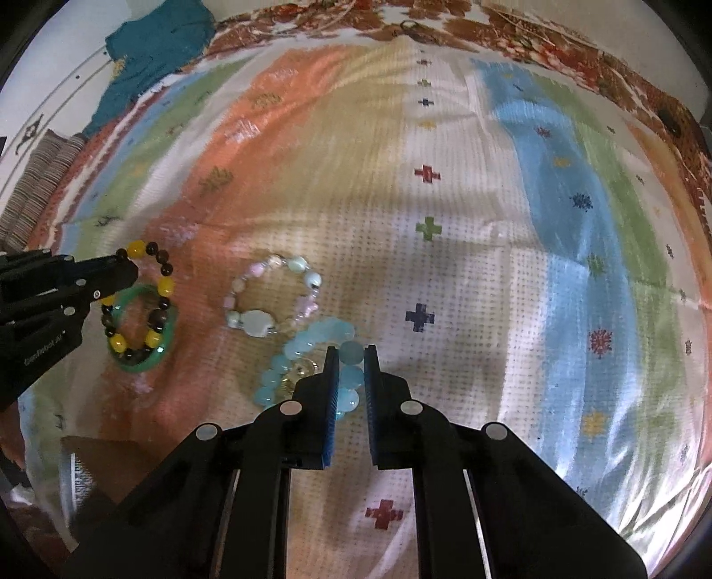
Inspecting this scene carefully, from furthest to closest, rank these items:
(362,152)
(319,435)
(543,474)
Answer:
(362,152), (319,435), (543,474)

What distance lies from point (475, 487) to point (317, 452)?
46 millimetres

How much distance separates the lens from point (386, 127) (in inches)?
8.48

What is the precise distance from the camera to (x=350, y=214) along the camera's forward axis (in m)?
0.179

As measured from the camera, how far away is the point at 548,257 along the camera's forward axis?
0.507ft

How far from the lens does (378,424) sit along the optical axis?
7.5 centimetres

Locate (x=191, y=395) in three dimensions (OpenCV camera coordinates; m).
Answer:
(-0.108, 0.069, 0.148)

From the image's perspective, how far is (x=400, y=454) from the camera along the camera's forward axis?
6.6 centimetres

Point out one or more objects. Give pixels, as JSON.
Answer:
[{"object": "green bangle", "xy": [167, 332]}, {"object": "light blue bead bracelet", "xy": [327, 334]}]

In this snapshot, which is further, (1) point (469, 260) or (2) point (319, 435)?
(1) point (469, 260)

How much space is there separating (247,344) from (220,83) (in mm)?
424

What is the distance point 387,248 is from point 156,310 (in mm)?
173

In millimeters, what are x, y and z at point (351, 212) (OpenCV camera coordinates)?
(-3, -53, 179)

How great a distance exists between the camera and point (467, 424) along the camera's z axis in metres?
0.129

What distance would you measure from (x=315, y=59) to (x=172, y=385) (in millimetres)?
445

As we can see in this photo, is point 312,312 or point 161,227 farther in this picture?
point 161,227

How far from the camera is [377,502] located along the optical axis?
0.116 metres

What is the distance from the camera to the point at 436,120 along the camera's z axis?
0.709 ft
